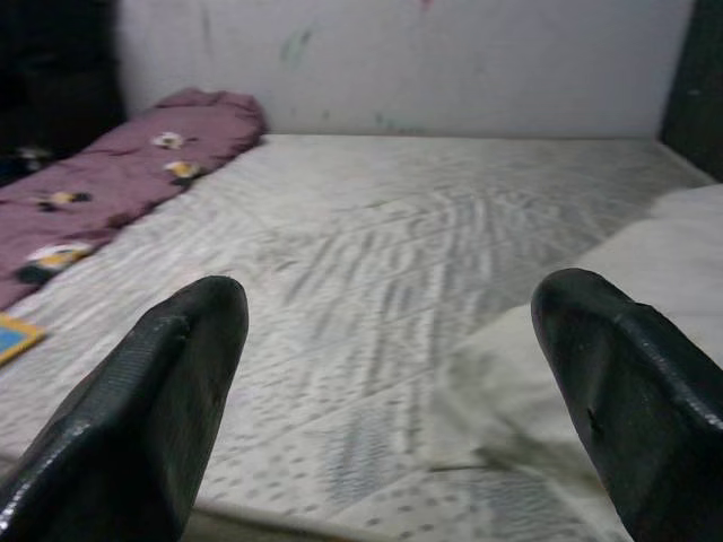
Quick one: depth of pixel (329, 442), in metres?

Roughly 0.439 metres from the viewpoint.

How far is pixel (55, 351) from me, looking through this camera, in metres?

The depth is 0.581 metres.

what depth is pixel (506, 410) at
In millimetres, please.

391 millimetres from the camera.

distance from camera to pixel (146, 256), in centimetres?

80.7 centimetres, roughly.

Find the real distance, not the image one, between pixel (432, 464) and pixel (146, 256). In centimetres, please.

Somewhere around 62.4 centimetres.

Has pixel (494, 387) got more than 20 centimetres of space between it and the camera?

Yes

